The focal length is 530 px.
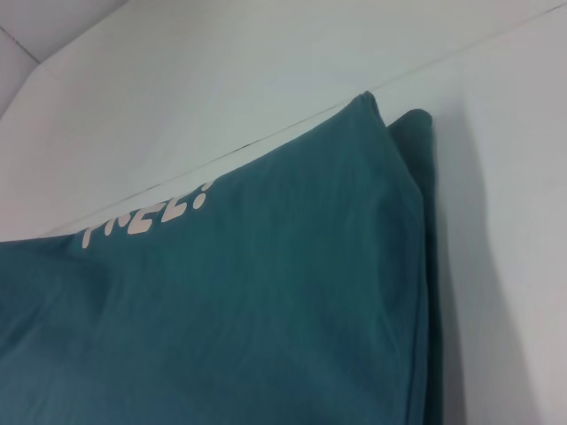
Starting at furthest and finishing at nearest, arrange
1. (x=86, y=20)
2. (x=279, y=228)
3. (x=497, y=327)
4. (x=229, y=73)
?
(x=86, y=20)
(x=229, y=73)
(x=279, y=228)
(x=497, y=327)

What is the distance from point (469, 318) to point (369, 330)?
1.81 inches

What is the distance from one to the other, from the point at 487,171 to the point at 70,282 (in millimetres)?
343

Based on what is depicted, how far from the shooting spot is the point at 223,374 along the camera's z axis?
0.992 ft

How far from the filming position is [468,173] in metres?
0.301

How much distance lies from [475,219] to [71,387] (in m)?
0.294

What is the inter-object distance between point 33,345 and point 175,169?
7.63 inches

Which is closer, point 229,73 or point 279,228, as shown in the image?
point 279,228

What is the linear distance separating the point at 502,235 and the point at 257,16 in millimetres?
453

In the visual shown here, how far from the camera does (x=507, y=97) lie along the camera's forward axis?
0.319m

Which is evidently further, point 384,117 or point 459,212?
point 384,117

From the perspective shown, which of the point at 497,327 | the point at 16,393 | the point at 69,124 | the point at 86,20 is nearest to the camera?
the point at 497,327

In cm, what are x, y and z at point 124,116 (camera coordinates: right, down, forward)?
(-20.7, -12.4, 68.1)

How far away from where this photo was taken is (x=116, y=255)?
1.460ft

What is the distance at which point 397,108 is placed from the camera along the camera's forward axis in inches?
14.66

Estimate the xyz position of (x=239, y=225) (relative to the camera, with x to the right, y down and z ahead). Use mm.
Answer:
(-34, 7, 365)

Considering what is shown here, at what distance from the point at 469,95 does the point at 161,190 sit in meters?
0.289

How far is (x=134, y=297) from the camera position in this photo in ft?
1.311

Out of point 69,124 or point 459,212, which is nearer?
point 459,212

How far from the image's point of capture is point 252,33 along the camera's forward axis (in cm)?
60.2

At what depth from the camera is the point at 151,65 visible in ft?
2.424

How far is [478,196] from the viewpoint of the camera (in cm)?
28.8

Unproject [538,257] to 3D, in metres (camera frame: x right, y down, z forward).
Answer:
(0.114, 0.019, 0.249)
